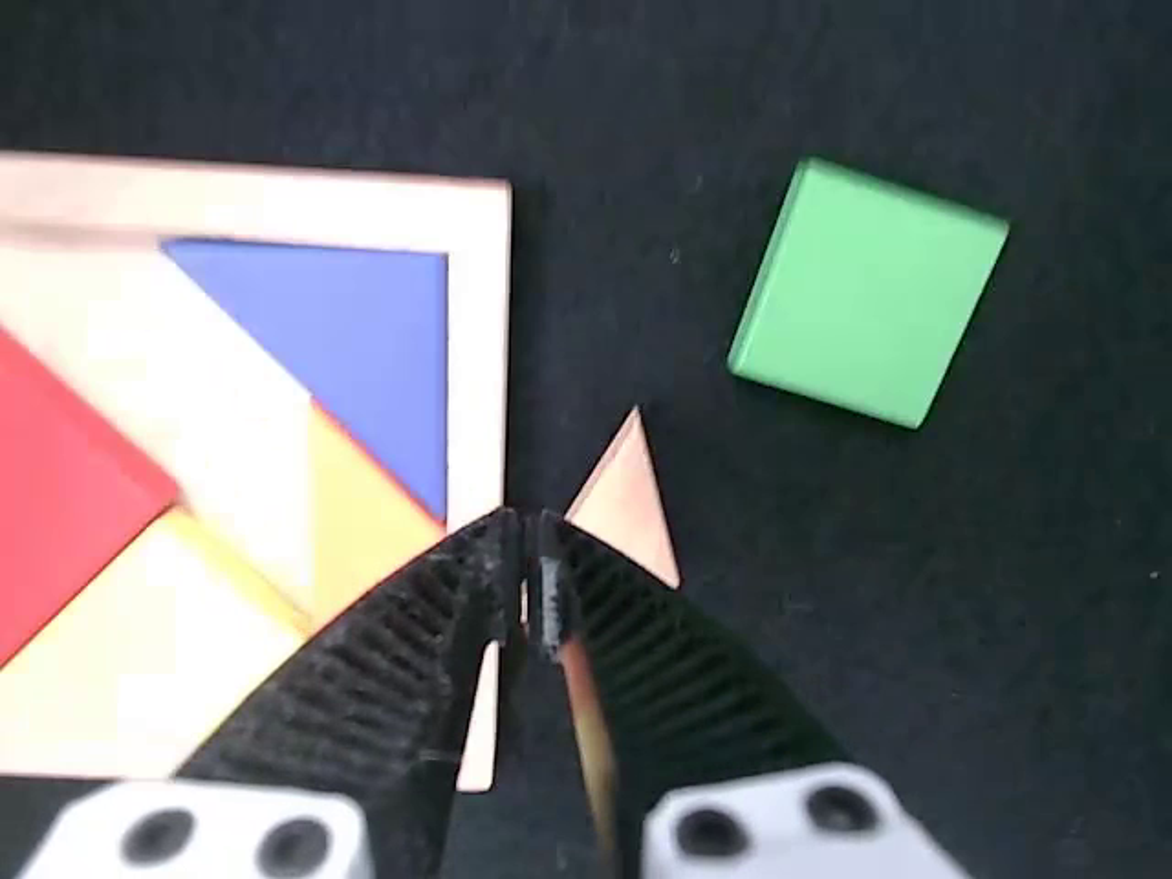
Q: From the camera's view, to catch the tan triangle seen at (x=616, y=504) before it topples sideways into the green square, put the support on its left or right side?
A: right
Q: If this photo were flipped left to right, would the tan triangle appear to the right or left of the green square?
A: right
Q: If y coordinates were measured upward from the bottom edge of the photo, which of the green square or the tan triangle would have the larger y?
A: the green square
